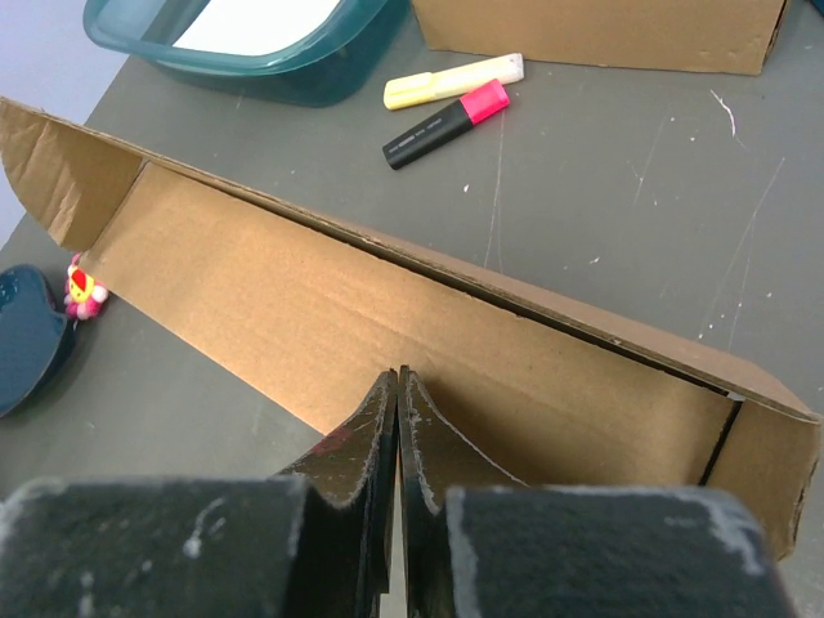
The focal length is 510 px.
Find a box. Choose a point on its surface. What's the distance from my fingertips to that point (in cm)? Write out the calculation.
Where the fingertips would meet: at (399, 381), depth ~ 14.9 cm
Box: at (697, 35), depth ~ 32.5 cm
Ahead = object depth - fingertip depth = 32.5 - 14.9 = 17.6 cm
Right of the fingertips ~ 19.0 cm
Down from the fingertips ~ -20.2 cm
Distance = sqrt(ahead**2 + right**2 + down**2) = sqrt(17.6**2 + 19.0**2 + (-20.2)**2) = 32.8 cm
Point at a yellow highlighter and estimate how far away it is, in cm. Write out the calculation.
Location: (419, 89)
Edges: (384, 97), (523, 65)
Size in the image = sqrt((523 - 384)**2 + (97 - 65)**2) = 143 px
Real size ~ 11.6 cm
Distance = focal length * real size / size in the image = 510 * 11.6 / 143 = 41.4 cm
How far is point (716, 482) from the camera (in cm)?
11.4
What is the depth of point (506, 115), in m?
0.394
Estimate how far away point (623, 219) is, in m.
0.332
